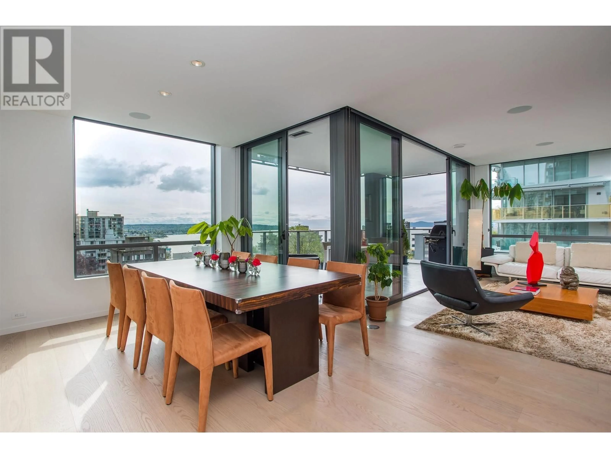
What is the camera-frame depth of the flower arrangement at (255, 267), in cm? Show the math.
Edges: (256, 256), (256, 276)
Actual span across the line of sight ≈ 17.8 cm
Span in the image = 276 - 256 = 20 px
Focal length ≈ 310 px
Depth = focal length × actual span / span in the image = 310 × 17.8 / 20 = 275.9 cm
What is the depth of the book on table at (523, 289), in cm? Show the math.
Edges: (509, 288), (540, 291)
Actual span across the line of sight ≈ 38.8 cm
Span in the image = √((540 - 509)² + (291 - 288)²) = 31 px
Depth = focal length × actual span / span in the image = 310 × 38.8 / 31 = 388.0 cm
